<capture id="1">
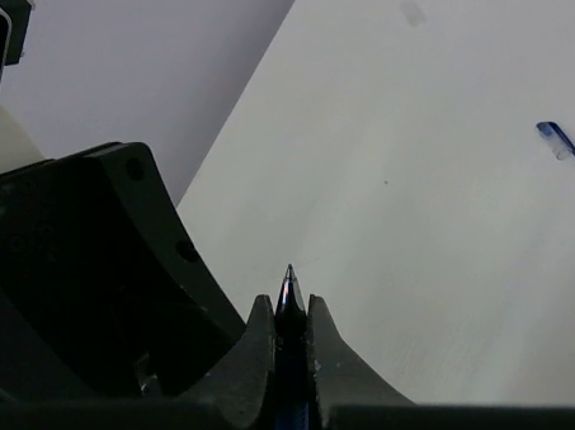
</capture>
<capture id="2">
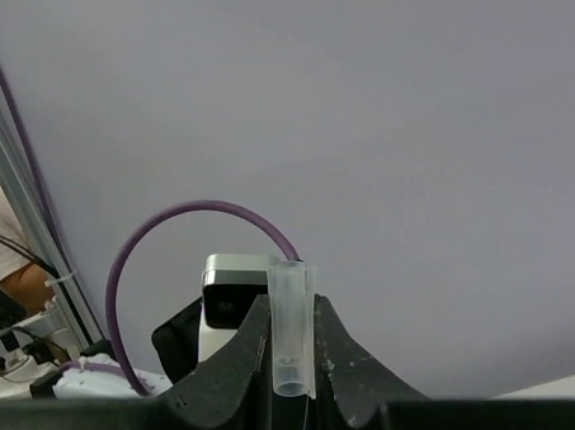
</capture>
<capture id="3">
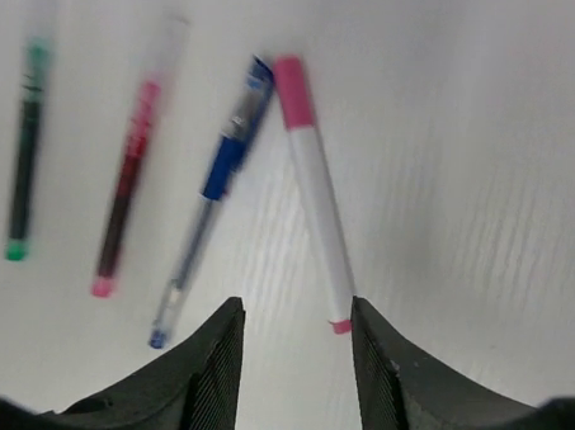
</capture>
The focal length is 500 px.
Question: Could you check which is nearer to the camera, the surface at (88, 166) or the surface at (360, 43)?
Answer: The surface at (360, 43).

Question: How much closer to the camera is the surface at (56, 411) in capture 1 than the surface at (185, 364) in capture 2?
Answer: 30.2 centimeters.

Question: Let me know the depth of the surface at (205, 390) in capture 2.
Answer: 8.1 centimeters.

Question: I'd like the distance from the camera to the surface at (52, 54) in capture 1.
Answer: 60.2 centimeters.

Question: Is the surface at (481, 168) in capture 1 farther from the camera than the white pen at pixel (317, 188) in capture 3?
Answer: Yes.

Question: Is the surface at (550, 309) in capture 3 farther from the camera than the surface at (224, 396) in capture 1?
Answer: Yes.

